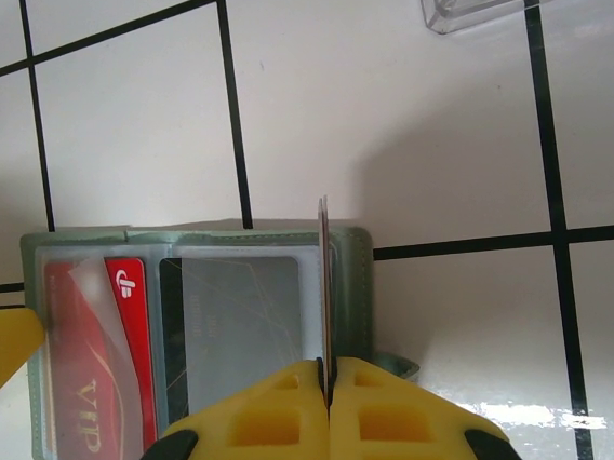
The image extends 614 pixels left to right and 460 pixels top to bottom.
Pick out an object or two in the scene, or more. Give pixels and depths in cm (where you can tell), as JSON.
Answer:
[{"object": "dark grey card", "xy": [234, 321], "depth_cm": 14.9}, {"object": "red card", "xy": [131, 332], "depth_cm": 16.3}, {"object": "thin card", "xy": [323, 278]}, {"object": "grey-green card holder", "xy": [355, 288], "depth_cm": 13.7}, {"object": "worktop", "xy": [406, 105], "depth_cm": 13.3}]

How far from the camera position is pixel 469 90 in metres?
0.126

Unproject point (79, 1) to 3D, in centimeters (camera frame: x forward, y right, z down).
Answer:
(18.0, -9.6, -9.6)

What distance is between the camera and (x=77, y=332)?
174 mm

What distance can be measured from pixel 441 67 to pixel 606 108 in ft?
0.153

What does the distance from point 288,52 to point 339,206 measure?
0.057m

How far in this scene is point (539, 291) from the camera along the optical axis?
12.1 centimetres

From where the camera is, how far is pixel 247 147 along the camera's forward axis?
0.507 ft

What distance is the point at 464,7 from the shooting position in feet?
0.411

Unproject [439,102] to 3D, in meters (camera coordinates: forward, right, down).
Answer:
(0.129, 0.041, -0.039)

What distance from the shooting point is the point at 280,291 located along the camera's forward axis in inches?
5.62

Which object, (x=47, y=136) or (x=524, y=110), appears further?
(x=47, y=136)

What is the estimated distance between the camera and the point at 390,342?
13.8 cm

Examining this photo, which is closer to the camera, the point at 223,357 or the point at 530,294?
the point at 530,294

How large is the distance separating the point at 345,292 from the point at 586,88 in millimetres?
91

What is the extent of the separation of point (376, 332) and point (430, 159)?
58 millimetres

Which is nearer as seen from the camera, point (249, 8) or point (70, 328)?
point (249, 8)

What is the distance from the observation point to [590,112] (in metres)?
0.114
